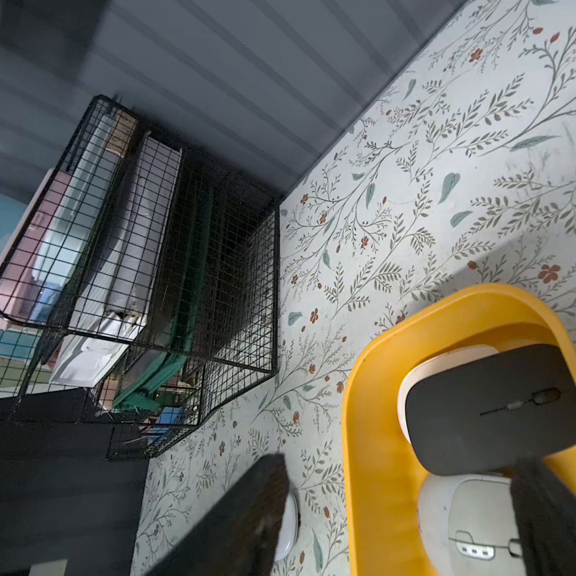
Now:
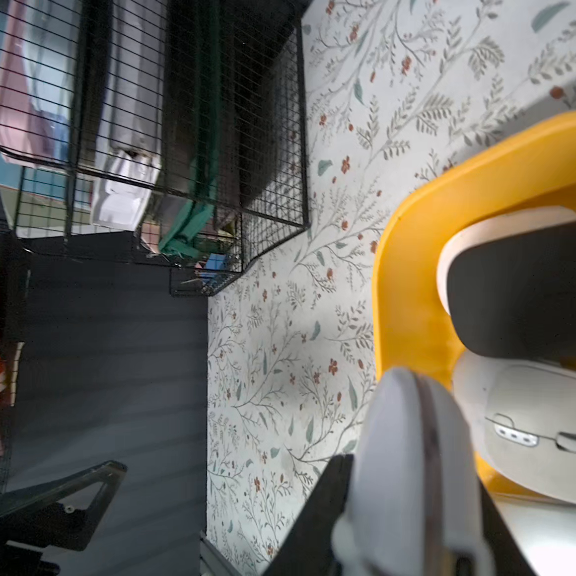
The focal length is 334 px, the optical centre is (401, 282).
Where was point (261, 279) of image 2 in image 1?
[220, 431]
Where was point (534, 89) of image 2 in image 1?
[457, 262]
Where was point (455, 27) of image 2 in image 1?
[399, 220]
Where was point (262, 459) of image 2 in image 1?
out of view
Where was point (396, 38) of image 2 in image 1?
[356, 224]
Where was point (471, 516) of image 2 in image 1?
moved
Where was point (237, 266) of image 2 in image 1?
[192, 419]
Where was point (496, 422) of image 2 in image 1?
[458, 540]
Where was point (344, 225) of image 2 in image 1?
[311, 368]
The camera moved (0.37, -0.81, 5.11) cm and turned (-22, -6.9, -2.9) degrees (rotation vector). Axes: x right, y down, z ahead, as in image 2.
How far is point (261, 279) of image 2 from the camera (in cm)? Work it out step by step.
Same point in image 1: (220, 431)
Lens distortion: small, but non-square pixels can throw off triangulation
Depth ~ 49.9 cm
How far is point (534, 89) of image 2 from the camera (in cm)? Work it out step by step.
Same point in image 1: (457, 262)
Lens distortion: small, but non-square pixels can throw off triangulation
Depth ~ 20.9 cm
